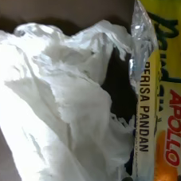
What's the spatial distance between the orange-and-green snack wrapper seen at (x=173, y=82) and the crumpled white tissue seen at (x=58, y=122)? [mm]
45 millimetres
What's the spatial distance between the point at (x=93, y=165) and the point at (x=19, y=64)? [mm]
48 millimetres
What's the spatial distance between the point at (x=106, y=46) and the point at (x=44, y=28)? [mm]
26 millimetres
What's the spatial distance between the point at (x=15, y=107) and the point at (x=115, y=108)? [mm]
40 millimetres
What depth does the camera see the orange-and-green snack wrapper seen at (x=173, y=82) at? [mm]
95 millimetres
